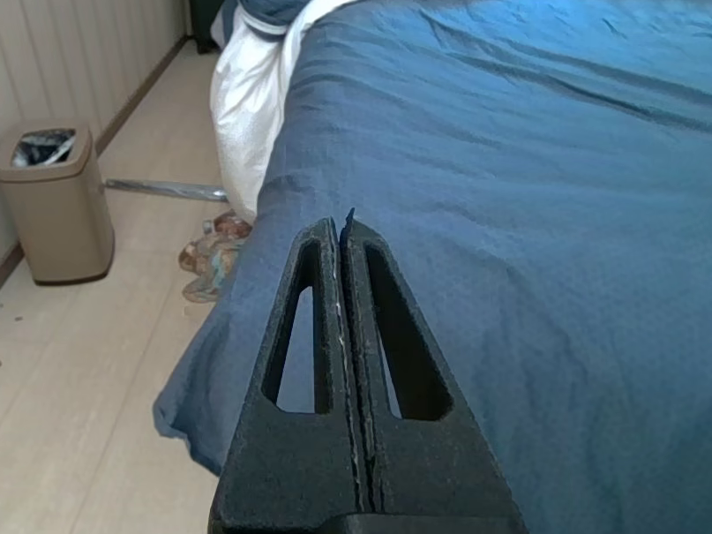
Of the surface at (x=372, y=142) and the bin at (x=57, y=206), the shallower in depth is the surface at (x=372, y=142).
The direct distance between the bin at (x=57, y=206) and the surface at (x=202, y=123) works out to 0.64 m.
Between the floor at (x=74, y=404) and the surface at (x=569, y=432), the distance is 0.70 m.
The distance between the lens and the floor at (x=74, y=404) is 0.81 m.
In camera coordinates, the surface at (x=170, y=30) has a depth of 1.72 m.
